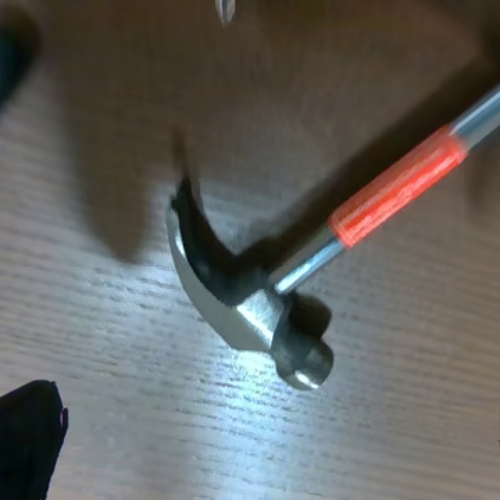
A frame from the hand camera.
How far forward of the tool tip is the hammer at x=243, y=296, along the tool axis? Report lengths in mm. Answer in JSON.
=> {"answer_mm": 28}
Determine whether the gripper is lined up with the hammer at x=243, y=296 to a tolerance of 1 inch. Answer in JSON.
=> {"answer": true}
